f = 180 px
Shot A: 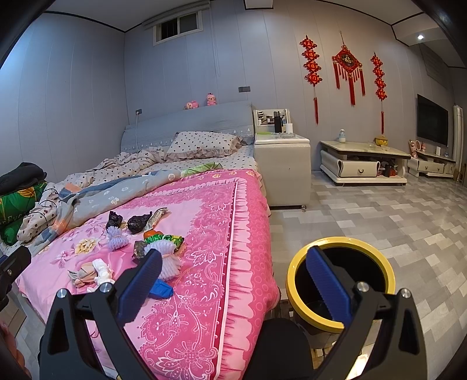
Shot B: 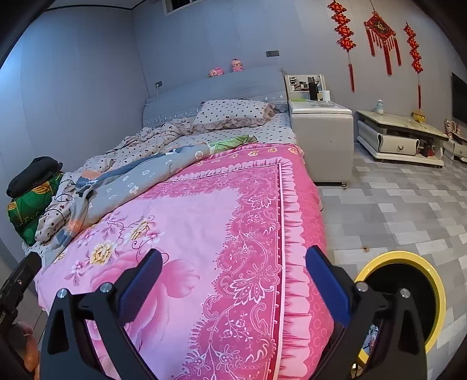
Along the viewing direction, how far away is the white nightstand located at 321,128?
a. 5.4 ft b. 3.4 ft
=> b. 3.4 ft
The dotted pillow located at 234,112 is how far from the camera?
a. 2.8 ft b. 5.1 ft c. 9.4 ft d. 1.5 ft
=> b. 5.1 ft
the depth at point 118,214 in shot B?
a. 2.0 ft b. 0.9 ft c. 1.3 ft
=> a. 2.0 ft
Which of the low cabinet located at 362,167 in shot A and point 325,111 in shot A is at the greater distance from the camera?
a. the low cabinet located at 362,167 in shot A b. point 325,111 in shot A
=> b. point 325,111 in shot A
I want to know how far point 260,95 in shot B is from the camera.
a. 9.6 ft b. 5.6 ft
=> b. 5.6 ft
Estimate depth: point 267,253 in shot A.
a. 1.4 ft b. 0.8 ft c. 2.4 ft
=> a. 1.4 ft
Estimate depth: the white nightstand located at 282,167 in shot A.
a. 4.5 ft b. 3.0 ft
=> a. 4.5 ft
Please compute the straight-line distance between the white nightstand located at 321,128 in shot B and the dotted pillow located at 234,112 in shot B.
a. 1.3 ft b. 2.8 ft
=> b. 2.8 ft
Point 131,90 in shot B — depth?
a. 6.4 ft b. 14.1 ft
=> a. 6.4 ft
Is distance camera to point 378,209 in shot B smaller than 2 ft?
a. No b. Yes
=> a. No
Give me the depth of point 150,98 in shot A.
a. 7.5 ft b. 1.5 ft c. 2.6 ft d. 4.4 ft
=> a. 7.5 ft
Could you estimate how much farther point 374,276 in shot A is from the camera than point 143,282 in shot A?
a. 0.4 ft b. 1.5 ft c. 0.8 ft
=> c. 0.8 ft
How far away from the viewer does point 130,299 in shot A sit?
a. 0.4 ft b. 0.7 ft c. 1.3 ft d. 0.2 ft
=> d. 0.2 ft
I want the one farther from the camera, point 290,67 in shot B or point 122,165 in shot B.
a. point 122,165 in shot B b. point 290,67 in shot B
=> b. point 290,67 in shot B
